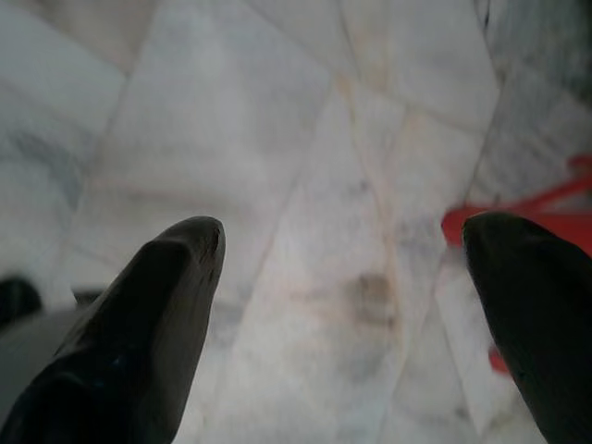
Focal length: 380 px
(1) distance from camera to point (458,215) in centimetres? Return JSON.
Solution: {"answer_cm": 71.4}
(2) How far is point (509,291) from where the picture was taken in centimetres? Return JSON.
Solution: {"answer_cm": 7.9}
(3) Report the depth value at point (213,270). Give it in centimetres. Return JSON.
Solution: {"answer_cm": 8.9}
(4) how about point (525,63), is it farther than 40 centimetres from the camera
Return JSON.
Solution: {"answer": true}
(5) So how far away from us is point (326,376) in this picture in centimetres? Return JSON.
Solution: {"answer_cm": 71.2}
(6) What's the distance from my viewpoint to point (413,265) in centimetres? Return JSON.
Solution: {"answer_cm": 73.4}
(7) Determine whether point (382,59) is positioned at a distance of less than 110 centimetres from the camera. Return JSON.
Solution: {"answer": true}
